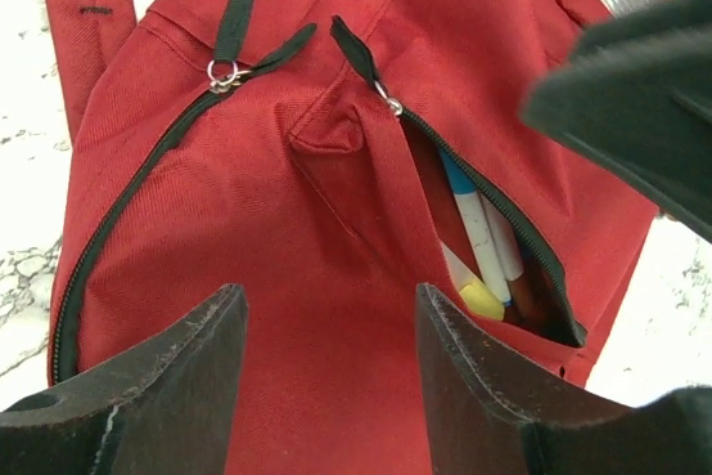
Input: How far do I shift left or right to line up with the black zip at (x=352, y=45) (m)?
Output: Right 0.007 m.
Input: how far ahead of the gripper tips is the black zip at (x=352, y=45) along its axis
I need it in m.
Output: 0.126 m.
